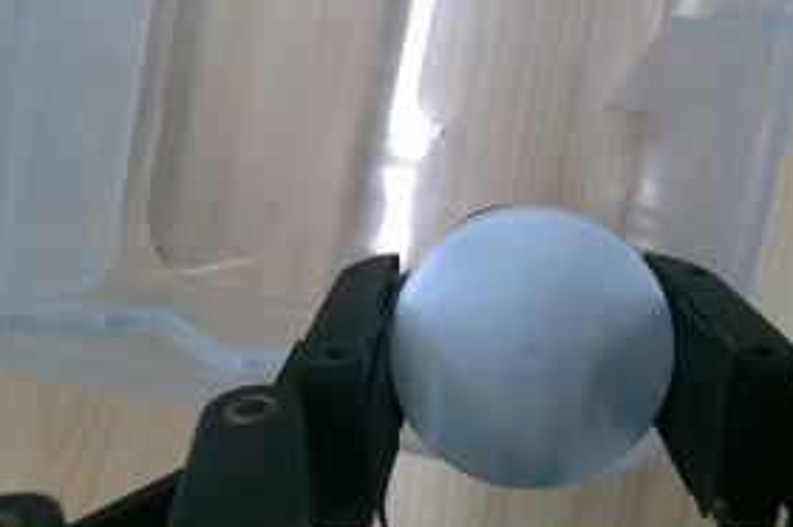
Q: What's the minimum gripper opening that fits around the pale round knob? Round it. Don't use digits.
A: Four centimetres
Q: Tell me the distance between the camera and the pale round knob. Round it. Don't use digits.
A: Eight centimetres
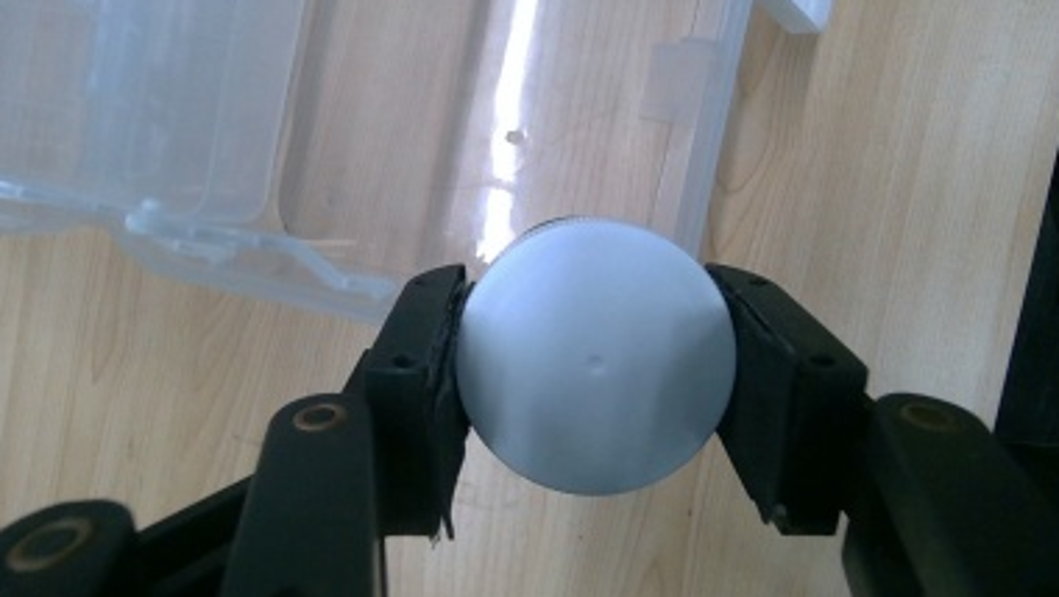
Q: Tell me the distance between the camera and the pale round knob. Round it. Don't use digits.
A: Nine centimetres
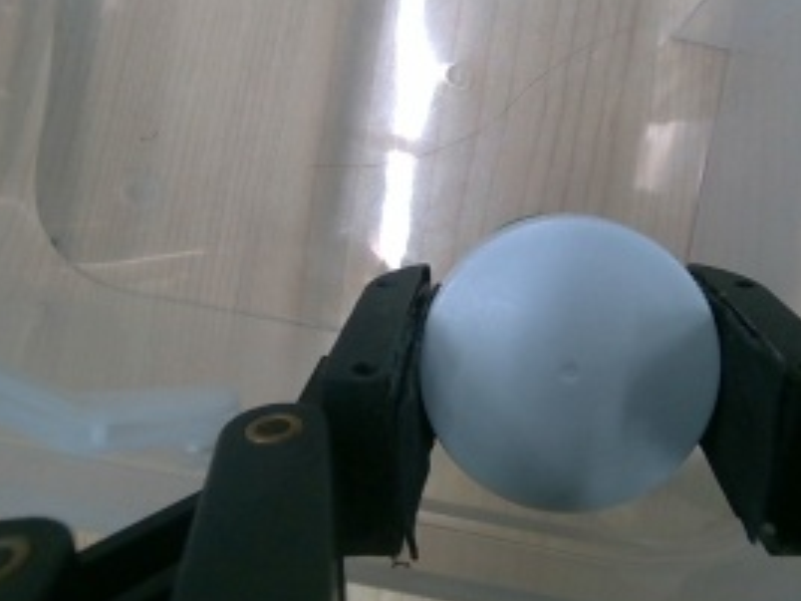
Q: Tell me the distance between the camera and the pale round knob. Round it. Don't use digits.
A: Nine centimetres
